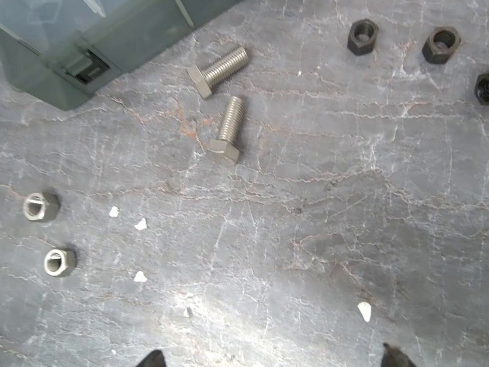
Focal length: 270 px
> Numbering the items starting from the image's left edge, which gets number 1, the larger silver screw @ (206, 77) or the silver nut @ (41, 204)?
the silver nut
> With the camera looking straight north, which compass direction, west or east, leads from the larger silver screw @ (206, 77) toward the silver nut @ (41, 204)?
west
